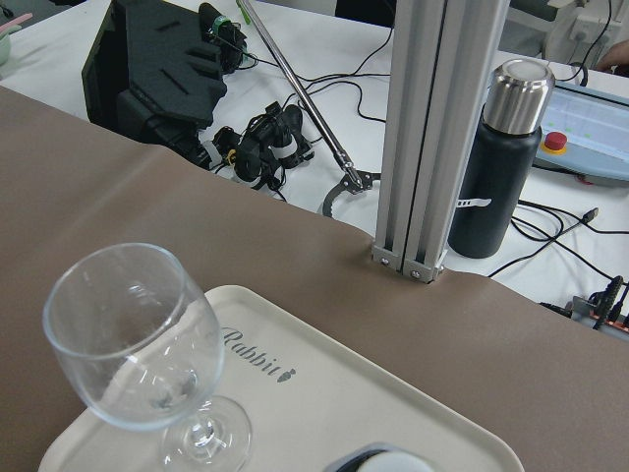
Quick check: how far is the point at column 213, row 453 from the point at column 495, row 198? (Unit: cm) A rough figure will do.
About 39 cm.
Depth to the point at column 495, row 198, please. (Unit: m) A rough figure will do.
0.52 m or so.
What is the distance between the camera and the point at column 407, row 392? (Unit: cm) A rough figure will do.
37 cm.
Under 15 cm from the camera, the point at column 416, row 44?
No
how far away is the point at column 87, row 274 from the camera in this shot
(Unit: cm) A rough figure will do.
Maybe 22 cm.
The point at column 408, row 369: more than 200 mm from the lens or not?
Yes
